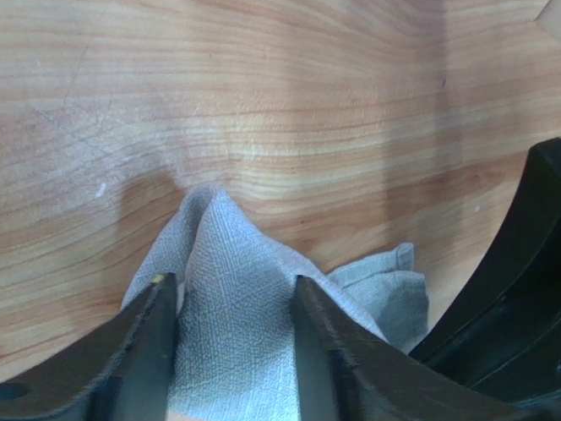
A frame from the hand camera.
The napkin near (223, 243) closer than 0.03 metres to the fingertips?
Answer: yes
